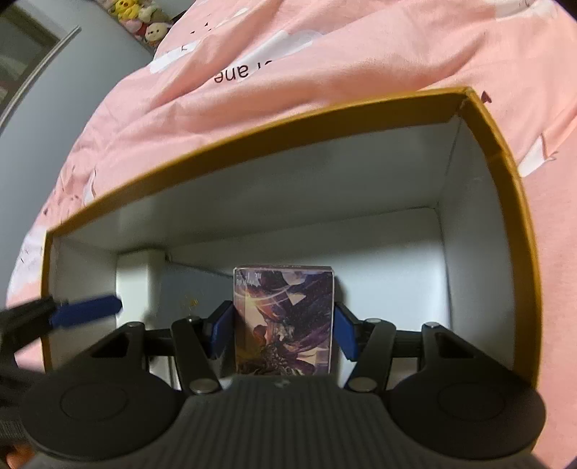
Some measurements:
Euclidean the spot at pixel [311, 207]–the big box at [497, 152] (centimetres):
10.8
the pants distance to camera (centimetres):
Not in the image.
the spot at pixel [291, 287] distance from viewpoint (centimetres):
12.5
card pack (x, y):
[283, 320]
